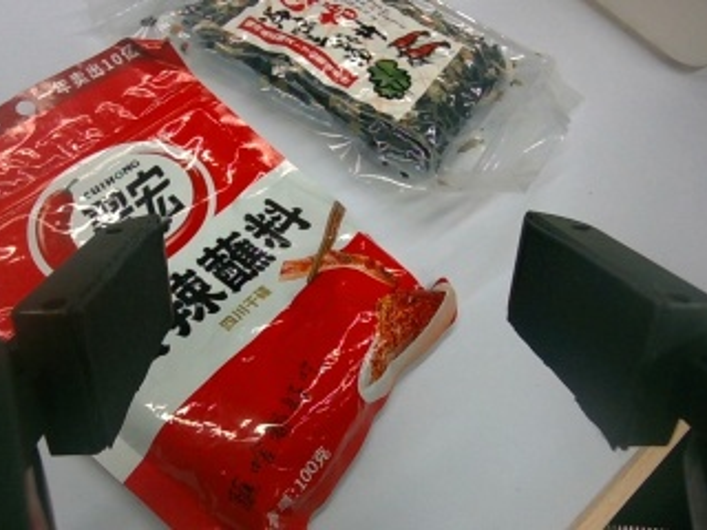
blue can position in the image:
not in the image
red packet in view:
true
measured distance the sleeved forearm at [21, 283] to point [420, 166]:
can't see any sleeved forearm
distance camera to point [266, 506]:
14.9 cm
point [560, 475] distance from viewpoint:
20.3 cm
